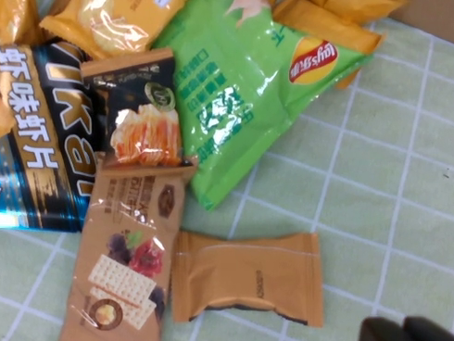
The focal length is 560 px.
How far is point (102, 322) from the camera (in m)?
0.293
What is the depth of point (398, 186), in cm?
37.1
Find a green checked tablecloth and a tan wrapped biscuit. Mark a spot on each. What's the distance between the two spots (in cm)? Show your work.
Green checked tablecloth: at (399, 252), depth ≈ 34.8 cm
Tan wrapped biscuit: at (246, 278), depth ≈ 30.6 cm
Gap in the image plane ≈ 10.0 cm
Depth gap = 34.8 - 30.6 = 4.2 cm
Straight-line distance = √(gap in the image plane² + depth gap²) = √(10.0² + 4.2²) = 10.8 cm
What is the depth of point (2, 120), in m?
0.321
